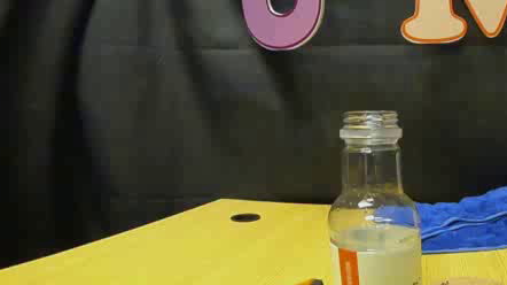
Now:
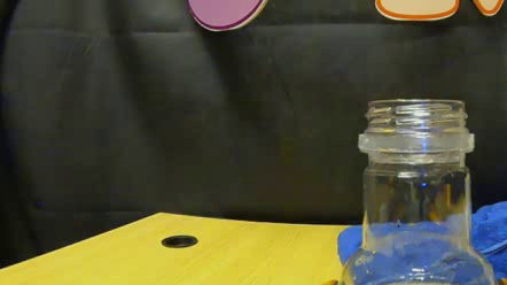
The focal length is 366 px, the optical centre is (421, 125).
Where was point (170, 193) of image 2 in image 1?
[234, 183]
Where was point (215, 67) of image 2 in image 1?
[272, 78]
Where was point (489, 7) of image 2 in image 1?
[491, 30]
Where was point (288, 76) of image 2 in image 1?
[334, 87]
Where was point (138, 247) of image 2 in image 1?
[209, 222]
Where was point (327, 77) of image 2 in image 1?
[365, 88]
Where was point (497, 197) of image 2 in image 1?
[503, 183]
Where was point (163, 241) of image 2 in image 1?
[231, 218]
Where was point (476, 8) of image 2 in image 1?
[481, 32]
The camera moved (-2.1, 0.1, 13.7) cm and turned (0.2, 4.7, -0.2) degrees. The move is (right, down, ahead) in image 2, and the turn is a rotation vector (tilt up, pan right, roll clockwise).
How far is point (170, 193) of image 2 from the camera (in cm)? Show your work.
In image 1: (234, 183)
Lens distortion: too large to triangulate
Depth by eye ≈ 47.7 cm
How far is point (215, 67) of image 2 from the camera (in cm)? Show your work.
In image 1: (272, 78)
Lens distortion: too large to triangulate
Depth by eye ≈ 45.5 cm
